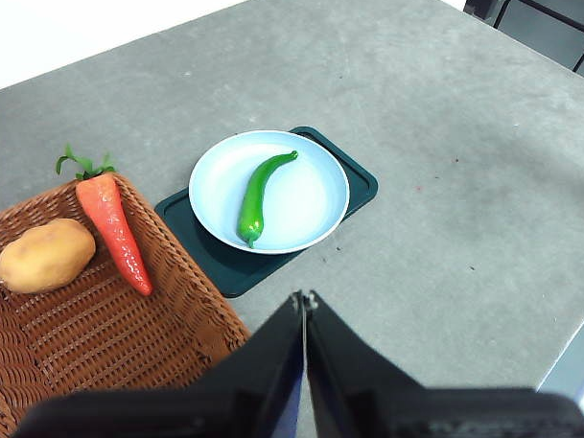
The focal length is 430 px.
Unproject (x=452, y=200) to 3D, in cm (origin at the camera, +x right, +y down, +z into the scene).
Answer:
(21.7, -2.5, 58.6)

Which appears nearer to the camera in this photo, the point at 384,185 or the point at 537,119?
the point at 384,185

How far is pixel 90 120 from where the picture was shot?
0.633 metres

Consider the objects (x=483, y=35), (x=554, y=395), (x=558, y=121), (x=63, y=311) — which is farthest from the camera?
(x=483, y=35)

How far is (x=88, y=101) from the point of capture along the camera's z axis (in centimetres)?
65.6

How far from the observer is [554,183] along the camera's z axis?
618 millimetres

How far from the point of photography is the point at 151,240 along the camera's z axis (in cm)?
46.4

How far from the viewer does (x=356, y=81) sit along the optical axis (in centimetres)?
73.0

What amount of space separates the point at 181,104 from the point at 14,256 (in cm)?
33.8

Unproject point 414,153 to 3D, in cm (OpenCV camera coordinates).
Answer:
(18.1, -9.6, 63.6)

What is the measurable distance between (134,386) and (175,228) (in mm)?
186

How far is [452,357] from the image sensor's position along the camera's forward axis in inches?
17.93

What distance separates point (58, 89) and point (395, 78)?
1.755ft

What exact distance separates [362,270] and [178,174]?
27.3 cm

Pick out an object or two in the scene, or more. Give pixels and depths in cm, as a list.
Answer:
- glossy pepper [259,194]: 54.5 cm
- blue plate [317,201]: 56.7 cm

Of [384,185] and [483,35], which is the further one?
[483,35]

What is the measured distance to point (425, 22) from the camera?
0.855 meters

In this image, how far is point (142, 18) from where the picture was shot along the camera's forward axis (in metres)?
0.737
